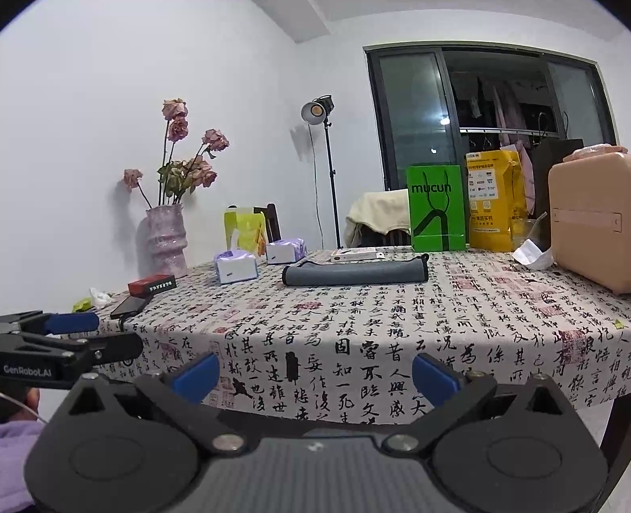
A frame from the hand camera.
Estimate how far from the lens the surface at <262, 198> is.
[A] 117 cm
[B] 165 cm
B
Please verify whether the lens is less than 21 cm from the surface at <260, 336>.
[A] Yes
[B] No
B
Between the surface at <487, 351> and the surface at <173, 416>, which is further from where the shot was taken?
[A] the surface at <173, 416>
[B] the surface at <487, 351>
B
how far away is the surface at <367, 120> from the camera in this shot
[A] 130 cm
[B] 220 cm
B
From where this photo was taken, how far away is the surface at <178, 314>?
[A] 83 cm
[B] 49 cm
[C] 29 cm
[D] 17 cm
B
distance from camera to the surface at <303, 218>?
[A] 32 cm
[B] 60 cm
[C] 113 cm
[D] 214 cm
D
